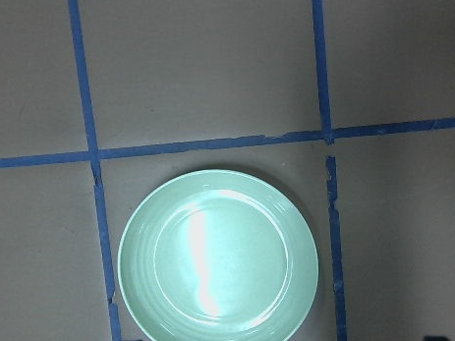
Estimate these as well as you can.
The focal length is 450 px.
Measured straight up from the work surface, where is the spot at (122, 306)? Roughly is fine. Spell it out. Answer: Zero centimetres.
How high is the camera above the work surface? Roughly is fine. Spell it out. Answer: Forty-seven centimetres.
